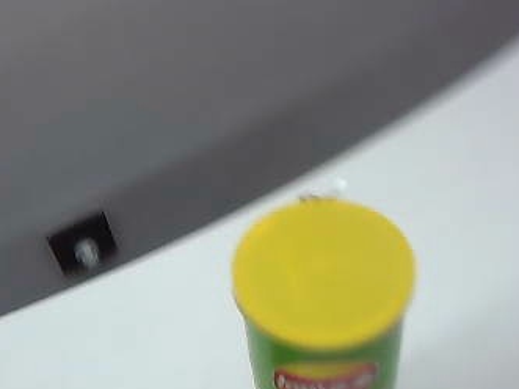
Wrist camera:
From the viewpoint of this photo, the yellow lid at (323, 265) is 0.28 metres away.
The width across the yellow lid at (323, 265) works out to 0.07 metres.
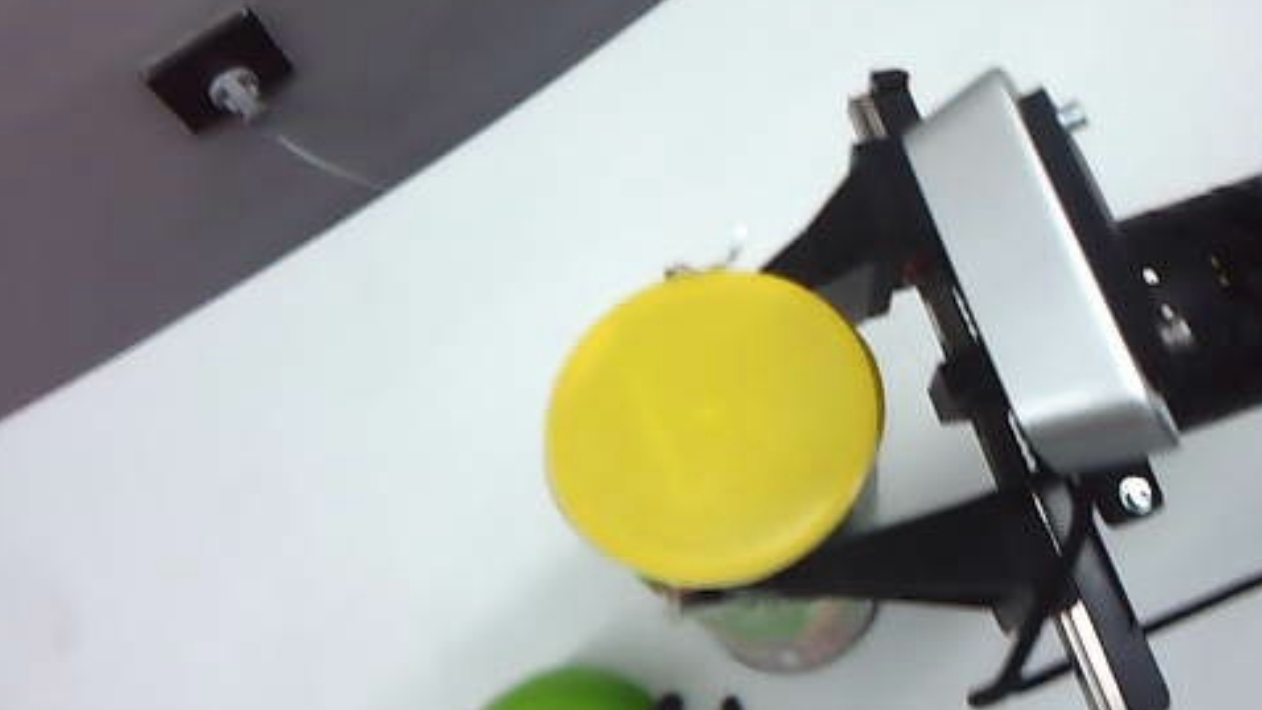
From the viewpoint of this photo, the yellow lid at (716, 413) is 0.26 metres away.
